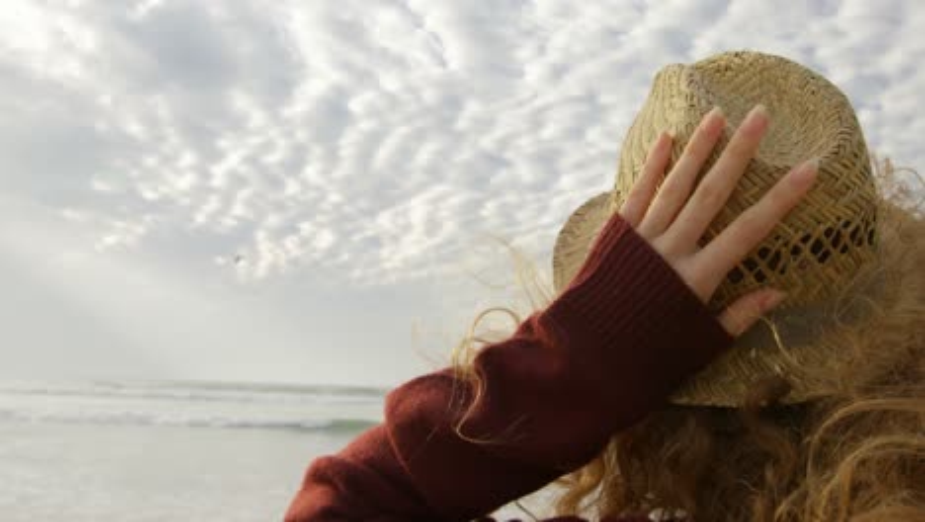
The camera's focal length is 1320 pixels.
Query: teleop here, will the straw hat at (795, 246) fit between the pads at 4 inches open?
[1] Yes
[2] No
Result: 2
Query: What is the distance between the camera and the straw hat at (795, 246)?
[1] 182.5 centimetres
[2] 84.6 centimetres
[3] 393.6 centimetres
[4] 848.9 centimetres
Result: 2
